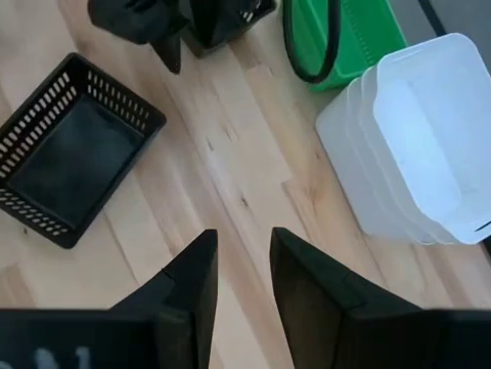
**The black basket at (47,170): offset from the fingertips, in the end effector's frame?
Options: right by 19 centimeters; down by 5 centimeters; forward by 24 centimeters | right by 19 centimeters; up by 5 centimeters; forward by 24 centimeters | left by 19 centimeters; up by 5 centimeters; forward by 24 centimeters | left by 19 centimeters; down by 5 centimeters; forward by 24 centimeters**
left by 19 centimeters; down by 5 centimeters; forward by 24 centimeters

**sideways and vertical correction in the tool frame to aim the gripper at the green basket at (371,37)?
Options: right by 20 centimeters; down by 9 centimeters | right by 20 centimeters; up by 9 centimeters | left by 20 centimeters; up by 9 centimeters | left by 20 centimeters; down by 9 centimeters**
right by 20 centimeters; up by 9 centimeters

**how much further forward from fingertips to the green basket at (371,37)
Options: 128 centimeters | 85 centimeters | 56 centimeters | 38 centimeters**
38 centimeters

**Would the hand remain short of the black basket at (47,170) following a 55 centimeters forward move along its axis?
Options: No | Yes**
No

